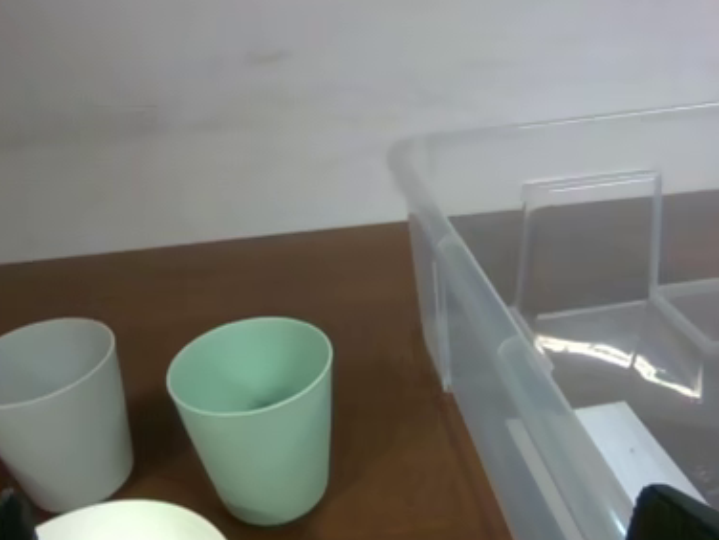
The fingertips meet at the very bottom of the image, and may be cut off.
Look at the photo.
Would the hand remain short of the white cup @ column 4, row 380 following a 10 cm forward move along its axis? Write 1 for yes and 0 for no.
1
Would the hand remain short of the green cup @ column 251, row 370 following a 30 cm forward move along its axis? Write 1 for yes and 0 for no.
0
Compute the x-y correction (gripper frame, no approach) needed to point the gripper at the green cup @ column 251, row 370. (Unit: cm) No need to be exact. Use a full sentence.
Move the gripper 5 cm to the left and 11 cm down.
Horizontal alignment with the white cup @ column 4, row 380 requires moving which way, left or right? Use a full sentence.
With respect to the fingers, the white cup @ column 4, row 380 is located on the left.
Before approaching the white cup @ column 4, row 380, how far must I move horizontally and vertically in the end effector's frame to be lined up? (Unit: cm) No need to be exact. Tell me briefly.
Move 18 cm to the left and 11 cm down.
